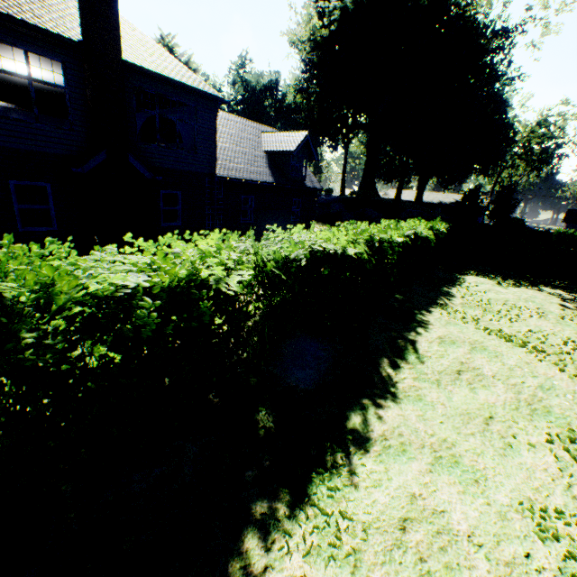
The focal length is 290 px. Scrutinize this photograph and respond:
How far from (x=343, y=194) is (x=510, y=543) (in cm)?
4636

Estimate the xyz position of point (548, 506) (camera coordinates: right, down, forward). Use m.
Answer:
(3.31, 2.77, 3.67)

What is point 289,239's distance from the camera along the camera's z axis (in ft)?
19.1

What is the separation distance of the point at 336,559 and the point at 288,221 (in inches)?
765

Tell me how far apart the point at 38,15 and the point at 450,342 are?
1527 cm

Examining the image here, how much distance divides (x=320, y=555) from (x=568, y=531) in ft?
9.74

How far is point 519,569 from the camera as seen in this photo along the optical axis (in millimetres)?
2936

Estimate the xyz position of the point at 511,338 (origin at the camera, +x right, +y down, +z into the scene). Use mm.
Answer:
(6399, 1435, 8273)

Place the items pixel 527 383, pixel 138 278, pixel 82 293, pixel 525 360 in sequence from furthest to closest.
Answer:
pixel 525 360, pixel 527 383, pixel 138 278, pixel 82 293

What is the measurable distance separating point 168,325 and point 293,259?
2.59 metres

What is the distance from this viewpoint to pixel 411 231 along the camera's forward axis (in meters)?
12.2

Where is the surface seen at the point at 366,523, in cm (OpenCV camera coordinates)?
(90, 270, 332)

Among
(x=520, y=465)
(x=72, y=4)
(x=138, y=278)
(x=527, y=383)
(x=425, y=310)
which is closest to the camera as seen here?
(x=138, y=278)

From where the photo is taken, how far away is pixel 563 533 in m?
3.35

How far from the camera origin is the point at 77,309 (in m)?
3.07

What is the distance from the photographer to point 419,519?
335 cm

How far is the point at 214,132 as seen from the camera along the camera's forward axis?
1427 cm

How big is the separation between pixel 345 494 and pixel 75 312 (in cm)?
376

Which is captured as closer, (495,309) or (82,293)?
(82,293)

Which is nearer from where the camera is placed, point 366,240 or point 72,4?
point 366,240

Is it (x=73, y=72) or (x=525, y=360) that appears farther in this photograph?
(x=73, y=72)

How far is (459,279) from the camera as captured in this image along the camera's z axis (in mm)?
13898

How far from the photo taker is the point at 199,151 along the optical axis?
548 inches
